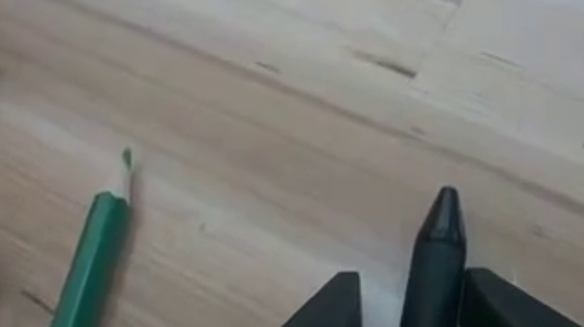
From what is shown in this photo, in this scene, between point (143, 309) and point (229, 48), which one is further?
point (229, 48)

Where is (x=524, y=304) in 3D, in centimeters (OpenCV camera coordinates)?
(3.5, 2.1, 8.4)

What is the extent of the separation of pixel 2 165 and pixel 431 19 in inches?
4.02

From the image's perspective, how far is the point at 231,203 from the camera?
12.3 centimetres

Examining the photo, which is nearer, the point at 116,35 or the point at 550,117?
the point at 550,117

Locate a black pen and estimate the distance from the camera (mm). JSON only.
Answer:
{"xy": [432, 269], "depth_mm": 105}

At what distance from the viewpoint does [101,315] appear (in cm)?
11.3

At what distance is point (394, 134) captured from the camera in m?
0.127

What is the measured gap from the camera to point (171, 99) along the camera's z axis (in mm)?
138

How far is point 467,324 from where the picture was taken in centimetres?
9.8

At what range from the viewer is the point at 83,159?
13.2cm

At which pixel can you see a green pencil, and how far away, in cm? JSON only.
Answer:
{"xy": [83, 305], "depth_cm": 11.0}

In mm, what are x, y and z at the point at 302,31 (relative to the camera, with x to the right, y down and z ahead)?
(3, -32, 145)

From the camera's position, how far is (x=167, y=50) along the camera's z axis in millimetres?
146

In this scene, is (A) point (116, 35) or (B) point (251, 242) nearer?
(B) point (251, 242)

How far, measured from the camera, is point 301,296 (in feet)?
0.363

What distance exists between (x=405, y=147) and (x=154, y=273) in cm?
5.7

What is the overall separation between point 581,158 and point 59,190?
4.30 inches

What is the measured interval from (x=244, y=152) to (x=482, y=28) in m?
0.065
